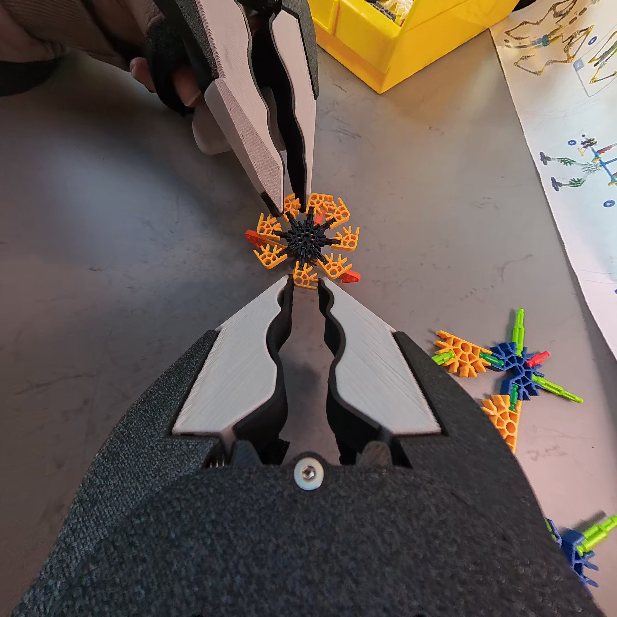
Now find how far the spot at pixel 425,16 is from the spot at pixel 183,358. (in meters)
0.298 meters

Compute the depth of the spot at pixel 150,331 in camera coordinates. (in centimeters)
15.4 centimeters

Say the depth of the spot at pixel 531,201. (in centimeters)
23.2 centimeters

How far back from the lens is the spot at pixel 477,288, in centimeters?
19.5 centimeters

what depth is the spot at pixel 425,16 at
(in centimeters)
19.9 centimeters

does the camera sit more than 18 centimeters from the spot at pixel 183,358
no

